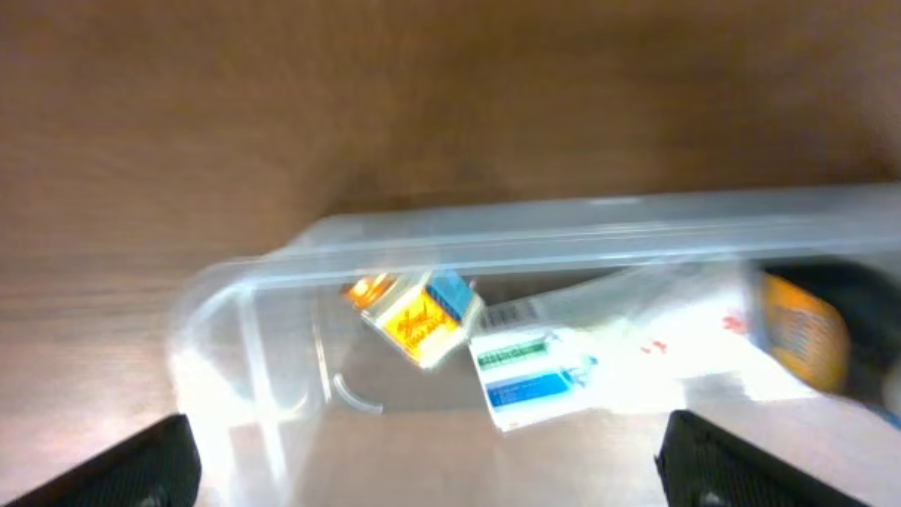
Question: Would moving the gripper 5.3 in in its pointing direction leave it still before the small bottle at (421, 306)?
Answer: No.

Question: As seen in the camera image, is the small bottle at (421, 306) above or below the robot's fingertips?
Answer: Above.

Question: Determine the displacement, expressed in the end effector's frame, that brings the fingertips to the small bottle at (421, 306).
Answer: Left 0.2 in / down 0.8 in / forward 3.5 in.

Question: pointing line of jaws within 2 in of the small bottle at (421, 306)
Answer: Yes.

